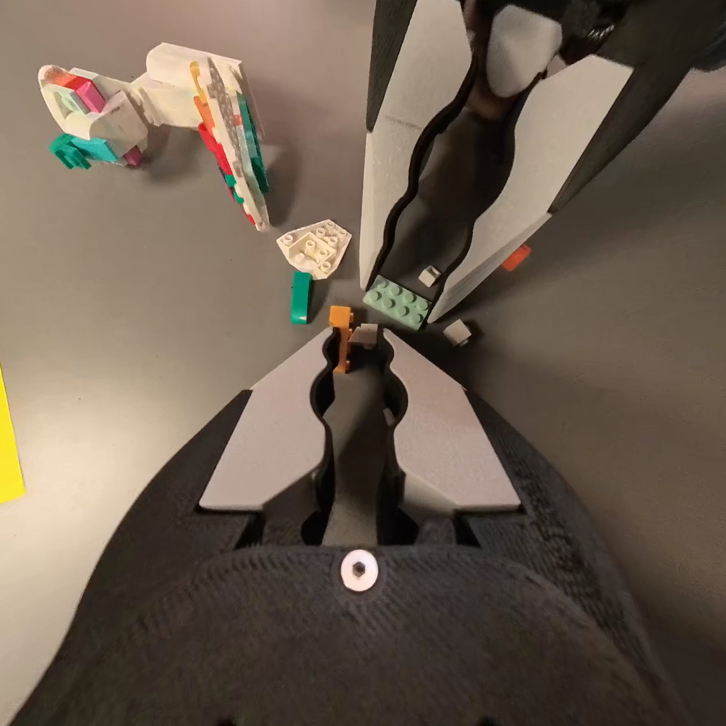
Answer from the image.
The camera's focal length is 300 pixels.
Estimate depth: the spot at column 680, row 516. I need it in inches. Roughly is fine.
6
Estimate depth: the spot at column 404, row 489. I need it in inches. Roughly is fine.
3
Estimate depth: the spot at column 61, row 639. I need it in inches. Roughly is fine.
5
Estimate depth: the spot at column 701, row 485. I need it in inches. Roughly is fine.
6
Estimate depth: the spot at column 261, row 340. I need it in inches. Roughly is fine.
6
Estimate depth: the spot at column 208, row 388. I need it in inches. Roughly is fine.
6
